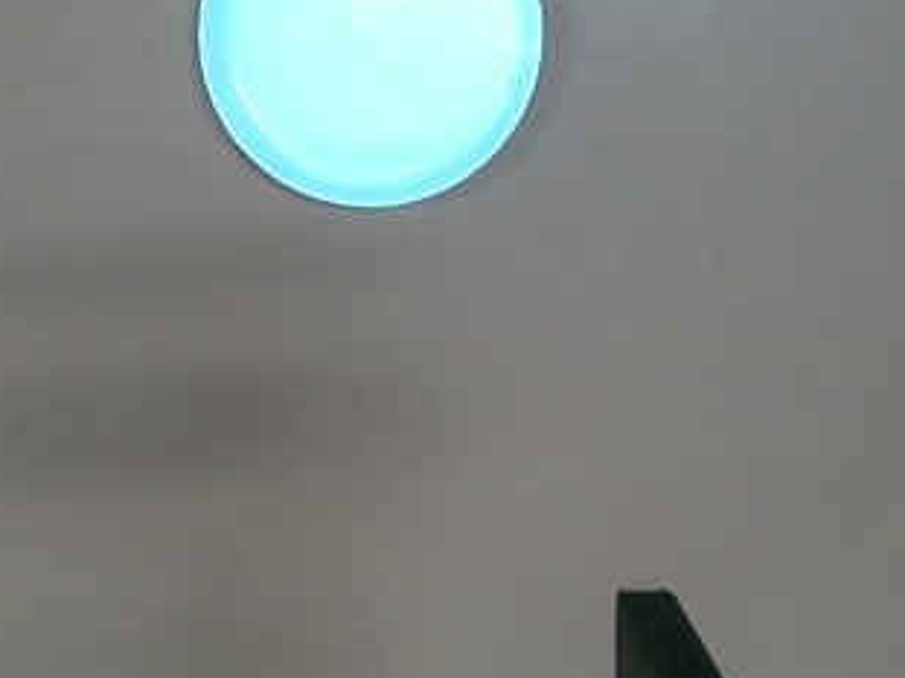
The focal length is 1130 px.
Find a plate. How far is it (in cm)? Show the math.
Position in the image: (368, 33)
Opposite edges: (199, 34), (542, 34)
Apparent size = 542 - 199 = 343 px
Physical size ~ 18.7 cm
Depth = focal length * physical size / apparent size = 1130 * 18.7 / 343 = 61.6 cm
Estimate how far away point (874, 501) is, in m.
0.653
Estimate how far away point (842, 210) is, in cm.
63.0
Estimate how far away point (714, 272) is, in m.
0.637
